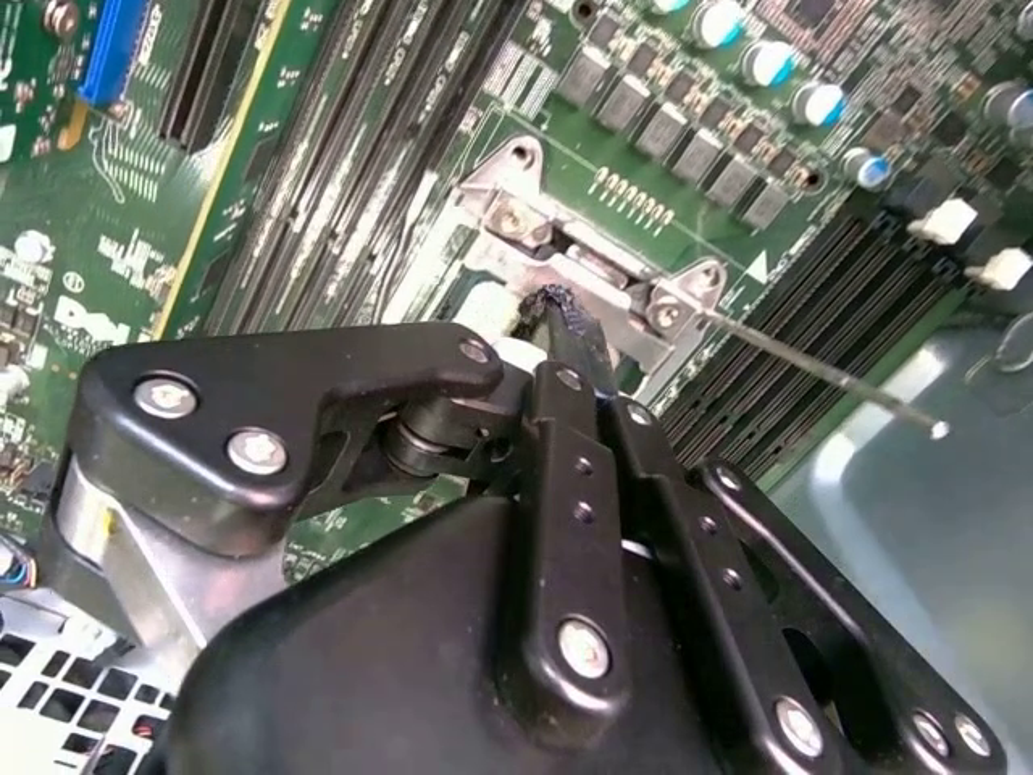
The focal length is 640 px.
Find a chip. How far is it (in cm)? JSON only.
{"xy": [630, 96], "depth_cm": 13.6}
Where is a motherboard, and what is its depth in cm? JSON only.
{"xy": [223, 168], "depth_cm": 11.9}
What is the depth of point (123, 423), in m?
0.066
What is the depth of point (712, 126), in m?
0.145
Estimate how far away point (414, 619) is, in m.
0.067
